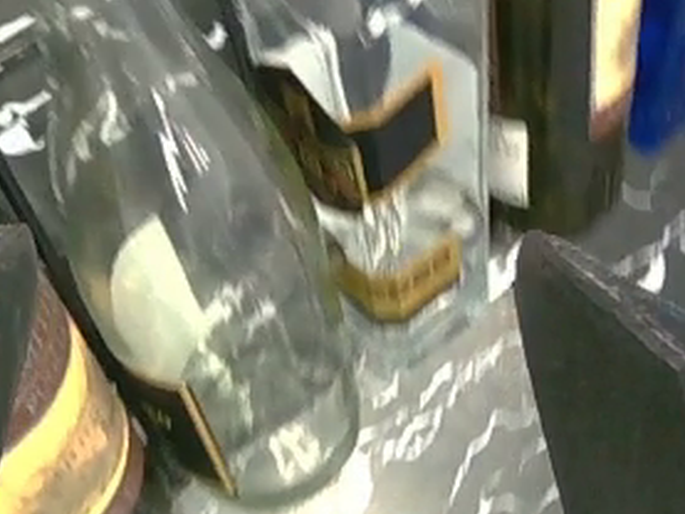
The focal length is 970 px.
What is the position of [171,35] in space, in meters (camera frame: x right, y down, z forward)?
(-0.046, -0.059, 0.252)

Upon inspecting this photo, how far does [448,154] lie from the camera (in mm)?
344

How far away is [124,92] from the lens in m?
0.256

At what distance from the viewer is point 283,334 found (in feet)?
1.107

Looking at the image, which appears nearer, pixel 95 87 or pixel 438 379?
pixel 95 87

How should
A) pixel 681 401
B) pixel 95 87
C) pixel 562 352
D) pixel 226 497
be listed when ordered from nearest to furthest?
pixel 681 401, pixel 562 352, pixel 95 87, pixel 226 497

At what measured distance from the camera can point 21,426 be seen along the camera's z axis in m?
0.263

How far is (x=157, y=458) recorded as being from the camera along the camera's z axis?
1.202 feet

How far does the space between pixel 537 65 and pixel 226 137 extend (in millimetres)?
142

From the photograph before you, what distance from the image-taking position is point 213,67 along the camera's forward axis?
27.2 centimetres

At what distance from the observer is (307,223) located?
324mm

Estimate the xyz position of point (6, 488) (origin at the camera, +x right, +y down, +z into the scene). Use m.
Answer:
(-0.093, 0.063, 0.270)

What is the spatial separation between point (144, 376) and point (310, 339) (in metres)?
0.064

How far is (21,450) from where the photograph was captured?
267mm

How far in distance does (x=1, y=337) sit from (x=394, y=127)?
0.197 metres

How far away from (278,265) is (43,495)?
0.327 ft

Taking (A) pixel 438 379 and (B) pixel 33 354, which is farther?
(A) pixel 438 379
